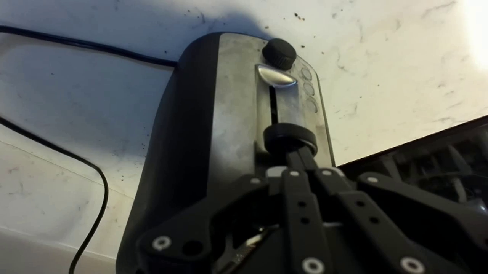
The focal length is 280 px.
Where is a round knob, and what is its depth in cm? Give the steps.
Location: (278, 50)
Endpoints: (266, 44), (292, 63)
Span in the image = √((292 − 266)² + (63 − 44)²) = 32 px
Actual span ≈ 2.7 cm
Distance = focal length × actual span / span in the image = 280 × 2.7 / 32 = 23.6 cm
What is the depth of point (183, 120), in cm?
19.5
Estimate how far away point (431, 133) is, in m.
0.375
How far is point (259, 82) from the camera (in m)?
0.220
